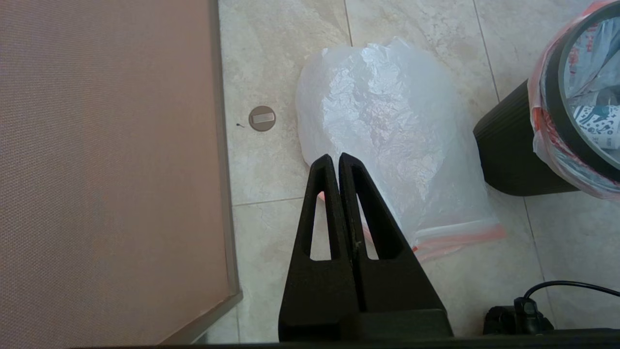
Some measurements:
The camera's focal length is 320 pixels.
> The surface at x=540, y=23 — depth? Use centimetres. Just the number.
77.0
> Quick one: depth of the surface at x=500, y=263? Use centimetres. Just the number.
63.4
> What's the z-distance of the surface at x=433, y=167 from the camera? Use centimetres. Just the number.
55.0
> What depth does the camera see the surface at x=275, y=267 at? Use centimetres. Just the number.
63.0
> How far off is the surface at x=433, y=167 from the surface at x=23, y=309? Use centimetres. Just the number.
53.9
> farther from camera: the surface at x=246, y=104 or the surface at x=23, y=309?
surface at x=246, y=104
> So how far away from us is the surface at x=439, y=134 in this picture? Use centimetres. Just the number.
55.4
